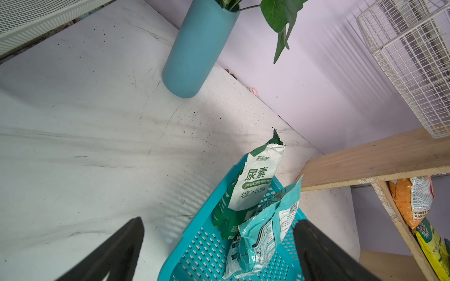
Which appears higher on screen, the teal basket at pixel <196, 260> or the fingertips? the fingertips
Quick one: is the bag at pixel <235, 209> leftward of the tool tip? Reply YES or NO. NO
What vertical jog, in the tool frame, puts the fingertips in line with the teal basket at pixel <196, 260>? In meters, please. down by 0.234 m
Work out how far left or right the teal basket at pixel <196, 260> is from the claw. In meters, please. left by 0.047 m
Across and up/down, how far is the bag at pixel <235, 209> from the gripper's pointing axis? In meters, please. right by 0.023 m, down by 0.129 m
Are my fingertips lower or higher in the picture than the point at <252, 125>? lower
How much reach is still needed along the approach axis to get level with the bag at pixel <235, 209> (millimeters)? about 122 mm
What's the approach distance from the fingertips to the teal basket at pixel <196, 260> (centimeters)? about 10.3 cm
